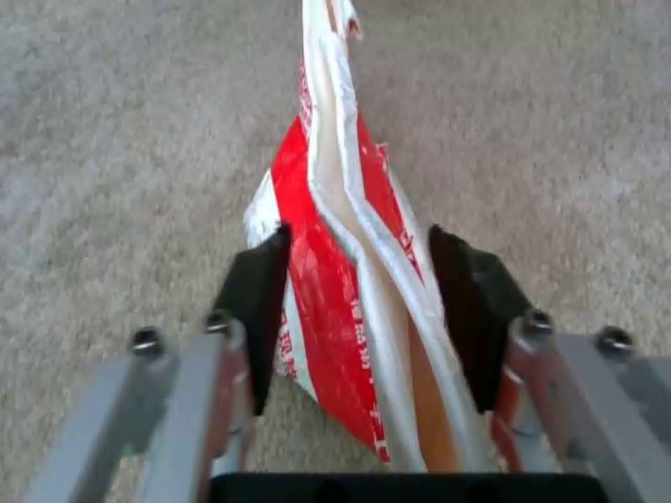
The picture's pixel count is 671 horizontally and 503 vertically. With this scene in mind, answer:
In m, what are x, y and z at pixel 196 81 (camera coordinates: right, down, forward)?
(-0.076, -0.071, 0.187)

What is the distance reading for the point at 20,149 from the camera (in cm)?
17.3

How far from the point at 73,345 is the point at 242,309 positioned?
0.347 ft

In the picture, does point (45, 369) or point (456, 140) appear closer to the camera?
point (45, 369)

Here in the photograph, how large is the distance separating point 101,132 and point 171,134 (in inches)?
1.45

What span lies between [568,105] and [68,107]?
0.879 feet

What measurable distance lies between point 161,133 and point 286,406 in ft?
0.406

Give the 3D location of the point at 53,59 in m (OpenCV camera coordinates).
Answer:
(-0.160, -0.083, 0.193)

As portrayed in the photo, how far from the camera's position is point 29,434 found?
0.130 metres

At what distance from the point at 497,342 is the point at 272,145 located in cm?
12.9

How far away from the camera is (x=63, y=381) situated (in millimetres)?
136

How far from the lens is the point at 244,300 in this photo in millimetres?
86

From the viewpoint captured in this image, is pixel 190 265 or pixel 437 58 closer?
pixel 190 265

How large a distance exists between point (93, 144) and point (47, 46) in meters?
0.067

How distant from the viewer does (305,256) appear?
121mm

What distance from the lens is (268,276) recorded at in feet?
0.306

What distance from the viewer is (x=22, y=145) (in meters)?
0.174

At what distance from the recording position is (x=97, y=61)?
0.631ft

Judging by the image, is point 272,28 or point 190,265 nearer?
point 190,265

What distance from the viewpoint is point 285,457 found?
127 millimetres

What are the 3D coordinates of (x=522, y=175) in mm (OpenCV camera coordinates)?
(92, -29, 167)
